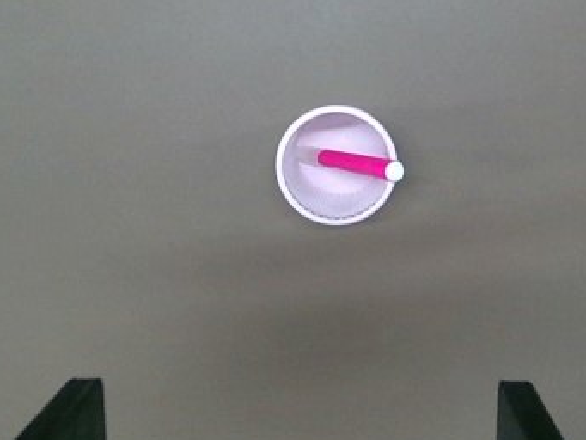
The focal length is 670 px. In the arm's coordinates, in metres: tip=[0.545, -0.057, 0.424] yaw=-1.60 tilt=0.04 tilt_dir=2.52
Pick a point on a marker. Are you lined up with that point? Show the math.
Marker: pixel (354, 162)
Spot straight below the gripper: (343, 161)
Offset right in the image ≈ 0.009 m
Offset up in the image ≈ 0.001 m
Image right, in the arm's axes = (cos(yaw), sin(yaw)) = (cos(-1.60), sin(-1.60)) = (-0.029, -1.000)
Image up, in the arm's axes = (-sin(yaw), cos(yaw)) = (1.000, -0.029)
Move = offset right · image right + offset up · image up = 0.009 · (-0.029, -1.000) + 0.001 · (1.000, -0.029) = (0.001, -0.009) m
Goal = tip + move = (0.545, -0.057) + (0.001, -0.009) = (0.546, -0.066) m
Distance to move = √(0.001² + (-0.009)²) = 0.009 m
Lined up (within 0.02 m)? 0.009 < 0.02, so yes
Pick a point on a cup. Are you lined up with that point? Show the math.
Cup: pixel (329, 201)
Spot straight below the gripper: (343, 161)
Offset right in the image ≈ -0.013 m
Offset up in the image ≈ -0.035 m
Image right, in the arm's axes = (cos(yaw), sin(yaw)) = (cos(-1.60), sin(-1.60)) = (-0.029, -1.000)
Image up, in the arm's axes = (-sin(yaw), cos(yaw)) = (1.000, -0.029)
Move = offset right · image right + offset up · image up = -0.013 · (-0.029, -1.000) + (-0.035) · (1.000, -0.029) = (-0.035, 0.014) m
Goal = tip + move = (0.545, -0.057) + (-0.035, 0.014) = (0.510, -0.043) m
Distance to move = √((-0.035)² + 0.014²) = 0.038 m
Lined up (within 0.02 m)? 0.038 ≥ 0.02, so no
